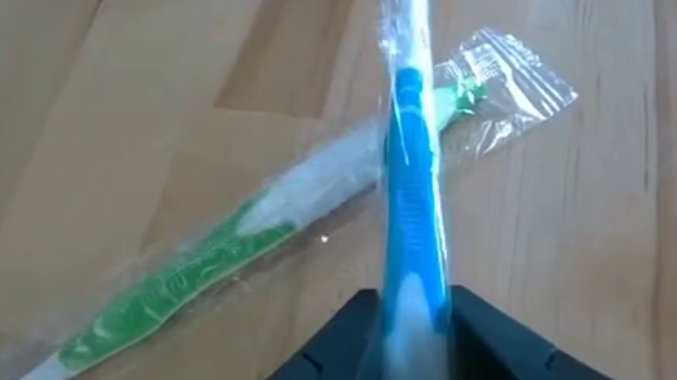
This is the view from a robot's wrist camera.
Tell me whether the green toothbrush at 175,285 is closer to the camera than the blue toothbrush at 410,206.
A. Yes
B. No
B.

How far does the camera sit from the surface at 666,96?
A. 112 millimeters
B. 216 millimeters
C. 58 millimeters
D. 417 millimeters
A.

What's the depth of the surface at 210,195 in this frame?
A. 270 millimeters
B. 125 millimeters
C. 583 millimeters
B.

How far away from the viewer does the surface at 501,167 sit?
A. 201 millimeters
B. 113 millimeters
B.

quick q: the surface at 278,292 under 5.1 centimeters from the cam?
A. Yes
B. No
B.

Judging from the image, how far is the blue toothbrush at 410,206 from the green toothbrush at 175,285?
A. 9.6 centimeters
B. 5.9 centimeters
B.

